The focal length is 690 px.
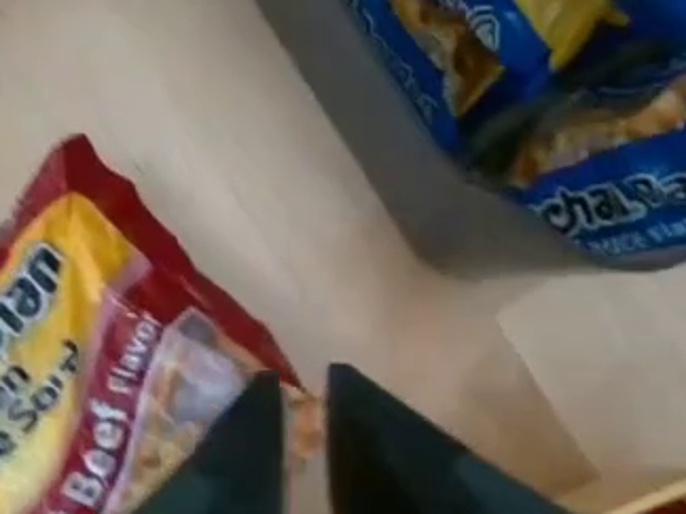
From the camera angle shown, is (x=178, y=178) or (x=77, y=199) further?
(x=178, y=178)

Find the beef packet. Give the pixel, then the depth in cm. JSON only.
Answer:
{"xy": [7, 411], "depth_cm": 15.6}

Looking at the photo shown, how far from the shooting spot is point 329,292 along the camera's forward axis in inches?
8.40

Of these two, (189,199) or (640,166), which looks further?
(189,199)

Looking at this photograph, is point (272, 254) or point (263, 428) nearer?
point (263, 428)

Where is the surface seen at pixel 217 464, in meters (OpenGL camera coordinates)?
(-0.014, -0.022, -0.071)

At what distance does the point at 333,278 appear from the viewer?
21.5cm

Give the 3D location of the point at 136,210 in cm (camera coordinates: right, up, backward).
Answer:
(-5.8, 1.3, -18.5)

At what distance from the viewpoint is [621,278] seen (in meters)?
0.235

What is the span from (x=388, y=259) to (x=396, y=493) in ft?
0.501

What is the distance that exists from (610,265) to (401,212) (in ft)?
0.230

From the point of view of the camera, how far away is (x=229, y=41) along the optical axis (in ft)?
0.732

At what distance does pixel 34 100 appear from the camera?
0.673 feet

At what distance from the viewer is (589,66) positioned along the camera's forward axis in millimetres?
161

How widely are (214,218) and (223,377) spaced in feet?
0.196

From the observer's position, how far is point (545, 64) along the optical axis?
16.3 centimetres

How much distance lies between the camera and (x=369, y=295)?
0.708 feet

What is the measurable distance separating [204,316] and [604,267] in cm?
13.3
